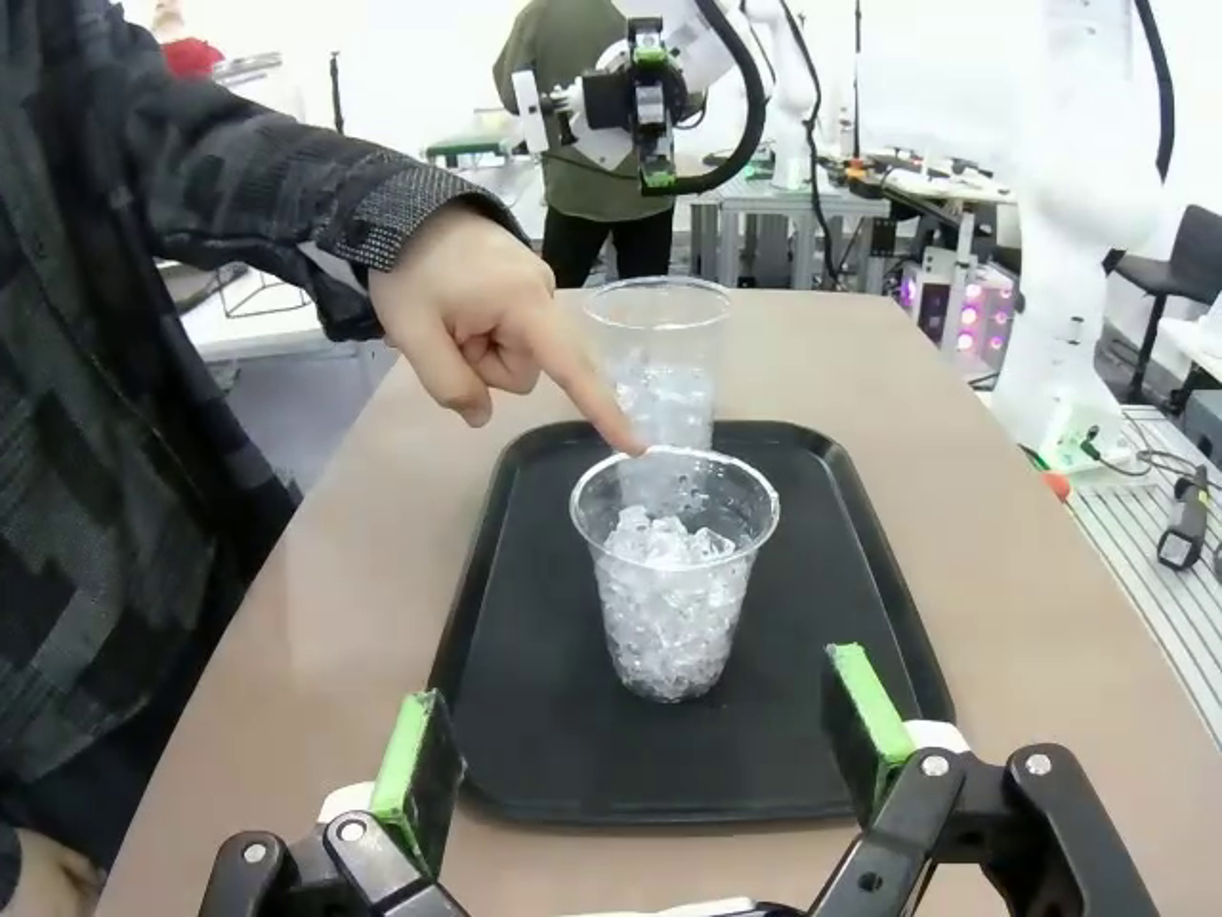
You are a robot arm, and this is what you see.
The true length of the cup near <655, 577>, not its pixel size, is 5in.
